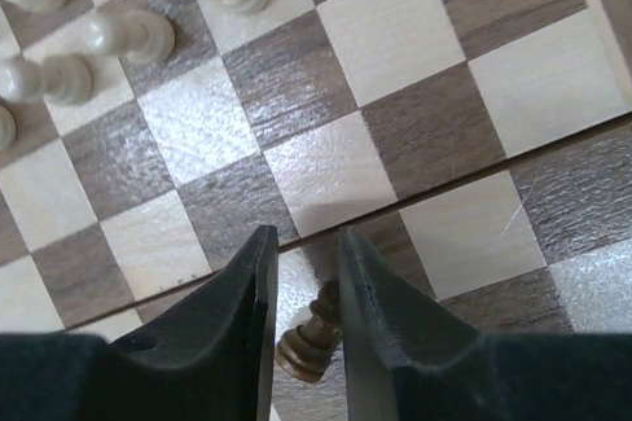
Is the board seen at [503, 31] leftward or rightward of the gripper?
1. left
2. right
2
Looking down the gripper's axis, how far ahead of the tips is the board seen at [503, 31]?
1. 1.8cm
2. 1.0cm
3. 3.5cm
3
